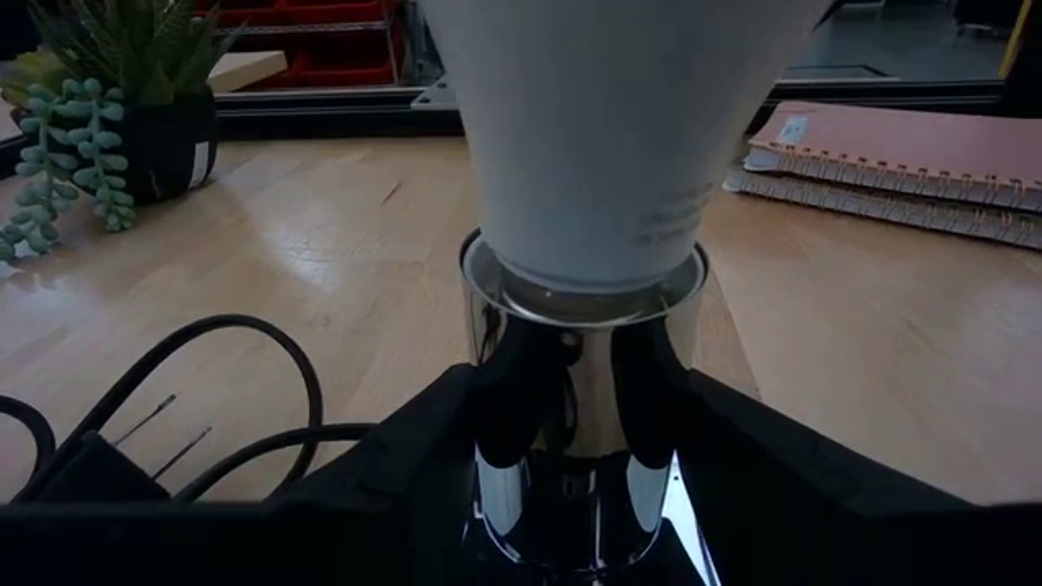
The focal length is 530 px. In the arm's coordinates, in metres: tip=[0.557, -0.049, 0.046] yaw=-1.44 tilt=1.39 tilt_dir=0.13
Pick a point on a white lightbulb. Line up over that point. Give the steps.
White lightbulb: pixel (612, 88)
Going straight down, the gripper lands at: (569, 520)
Gap right in the picture ≈ 0.001 m
Gap up in the picture ≈ -0.023 m (as if seen from straight overhead; perspective puts the point's pixel above the landing spot)
Picture right, in the arm's axes = (cos(yaw), sin(yaw)) = (cos(-1.44), sin(-1.44)) = (0.130, -0.991)
Picture up, in the arm's axes = (-sin(yaw), cos(yaw)) = (0.991, 0.130)
Move = gap right * picture right + gap up * picture up = 0.001 * (0.130, -0.991) + (-0.023) * (0.991, 0.130) = (-0.023, -0.004) m
Goal = tip + move = (0.557, -0.049) + (-0.023, -0.004) = (0.534, -0.053) m
Distance to move = sqrt((-0.023)^2 + (-0.004)^2) = 0.023 m
Lined up before the move (within 0.02 m)? 0.023 >= 0.02, so no
